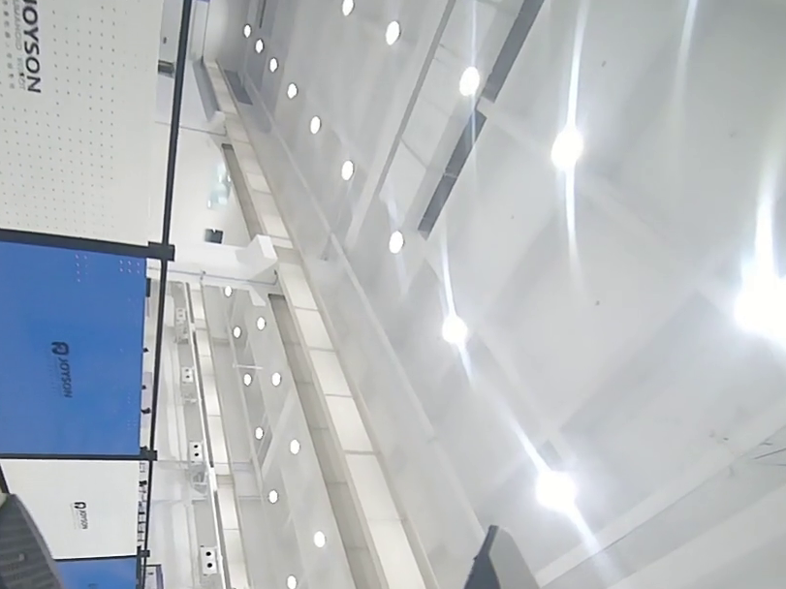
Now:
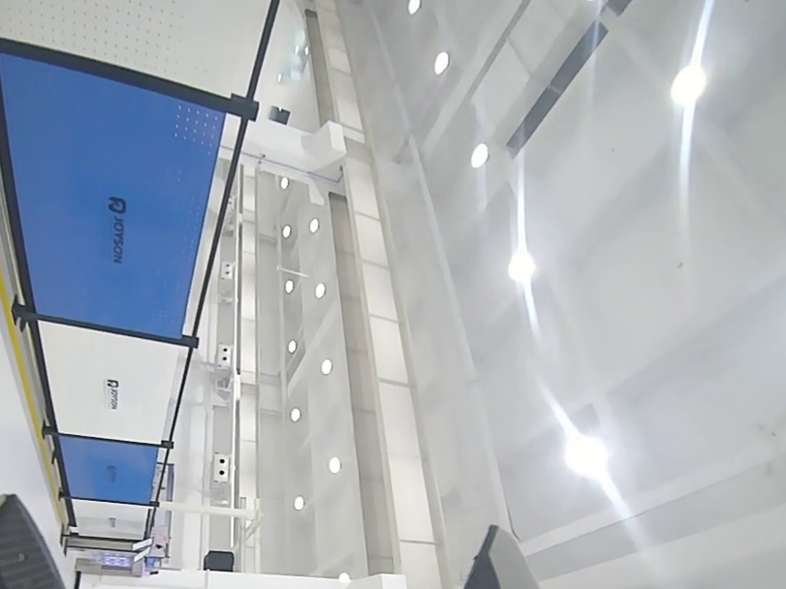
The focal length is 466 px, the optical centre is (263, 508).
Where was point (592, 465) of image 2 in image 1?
[562, 500]
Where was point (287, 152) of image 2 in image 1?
[224, 266]
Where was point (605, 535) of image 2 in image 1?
[592, 565]
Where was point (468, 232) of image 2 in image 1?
[398, 308]
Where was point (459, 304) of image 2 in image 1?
[405, 372]
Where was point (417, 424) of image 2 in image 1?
[389, 488]
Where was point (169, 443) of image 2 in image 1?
[144, 551]
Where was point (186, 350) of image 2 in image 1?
[146, 463]
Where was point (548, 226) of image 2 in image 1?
[469, 291]
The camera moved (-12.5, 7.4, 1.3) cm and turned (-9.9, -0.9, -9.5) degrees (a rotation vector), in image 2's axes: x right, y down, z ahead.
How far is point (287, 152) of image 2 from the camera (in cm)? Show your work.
Same point in image 1: (224, 266)
Lens distortion: too large to triangulate
Estimated depth ≈ 738.2 cm
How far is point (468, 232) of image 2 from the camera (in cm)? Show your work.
Same point in image 1: (398, 308)
Lens distortion: too large to triangulate
Estimated depth ≈ 610.8 cm
